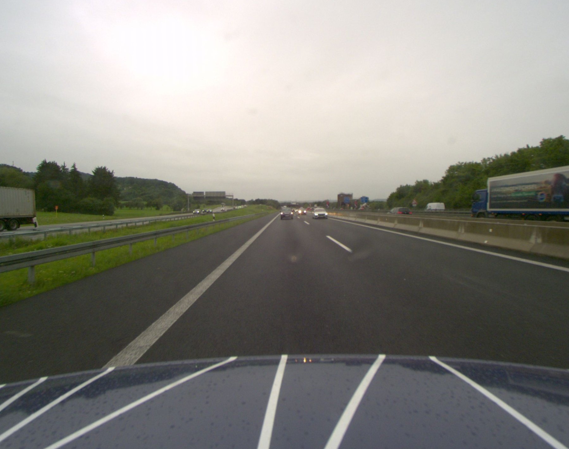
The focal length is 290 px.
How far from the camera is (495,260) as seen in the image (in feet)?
27.0

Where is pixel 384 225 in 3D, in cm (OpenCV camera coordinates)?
(722, 3, 2085)

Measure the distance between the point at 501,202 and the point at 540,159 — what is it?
151ft

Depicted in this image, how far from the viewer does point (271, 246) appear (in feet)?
41.0

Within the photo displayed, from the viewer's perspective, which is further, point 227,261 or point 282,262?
point 227,261

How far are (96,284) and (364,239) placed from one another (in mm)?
11103

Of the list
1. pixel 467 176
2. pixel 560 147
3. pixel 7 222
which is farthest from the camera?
pixel 467 176

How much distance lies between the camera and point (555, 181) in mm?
16752

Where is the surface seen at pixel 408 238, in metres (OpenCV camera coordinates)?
(6.03, 0.66, 14.06)

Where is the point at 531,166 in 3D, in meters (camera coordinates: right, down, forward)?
(46.74, -11.04, 53.91)

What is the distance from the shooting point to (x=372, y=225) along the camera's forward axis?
23481 mm

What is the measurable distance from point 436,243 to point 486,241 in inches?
82.4

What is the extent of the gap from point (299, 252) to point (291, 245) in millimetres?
1868

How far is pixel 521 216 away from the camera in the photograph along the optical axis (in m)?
19.5

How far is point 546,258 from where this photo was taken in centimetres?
777

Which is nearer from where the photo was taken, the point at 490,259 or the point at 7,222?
the point at 490,259

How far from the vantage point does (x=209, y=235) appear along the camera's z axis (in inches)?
742

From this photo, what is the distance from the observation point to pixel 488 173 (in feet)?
226

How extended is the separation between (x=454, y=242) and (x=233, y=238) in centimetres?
1096

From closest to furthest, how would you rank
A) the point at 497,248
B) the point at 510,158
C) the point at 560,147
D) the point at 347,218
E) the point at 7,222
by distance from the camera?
the point at 497,248
the point at 7,222
the point at 347,218
the point at 560,147
the point at 510,158

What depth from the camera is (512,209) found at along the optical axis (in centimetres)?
2002

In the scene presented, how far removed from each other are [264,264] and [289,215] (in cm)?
3298

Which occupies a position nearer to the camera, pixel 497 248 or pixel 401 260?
pixel 401 260
